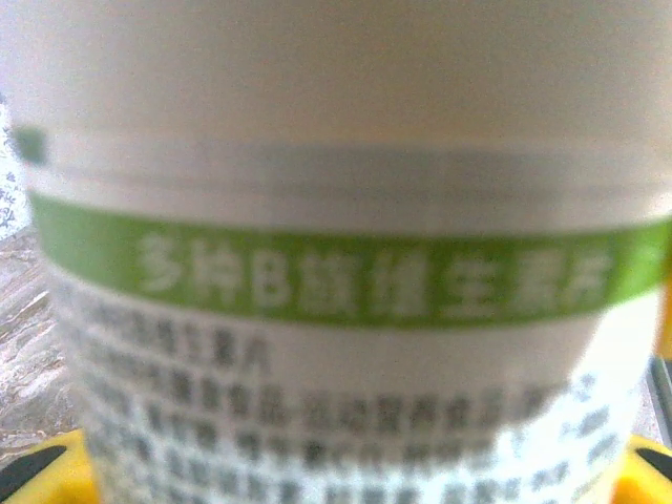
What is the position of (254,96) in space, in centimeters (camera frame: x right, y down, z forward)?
(-1.0, -1.7, 4.6)

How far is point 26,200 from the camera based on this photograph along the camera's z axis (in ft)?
1.692

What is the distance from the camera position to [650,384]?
0.380 meters

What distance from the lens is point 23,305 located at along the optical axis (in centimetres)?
41.4

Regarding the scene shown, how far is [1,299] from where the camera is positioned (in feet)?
1.373

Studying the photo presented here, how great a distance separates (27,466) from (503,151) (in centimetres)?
7.6

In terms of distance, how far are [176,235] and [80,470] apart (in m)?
0.040

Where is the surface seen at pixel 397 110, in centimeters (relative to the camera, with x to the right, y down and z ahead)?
(0.6, -1.6, 4.5)

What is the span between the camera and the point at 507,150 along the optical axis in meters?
0.044

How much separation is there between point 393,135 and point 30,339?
1.505 ft

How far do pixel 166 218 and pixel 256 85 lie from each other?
18mm

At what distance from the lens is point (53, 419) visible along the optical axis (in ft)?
1.059

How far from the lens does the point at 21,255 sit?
473mm

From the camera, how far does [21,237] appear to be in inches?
19.66
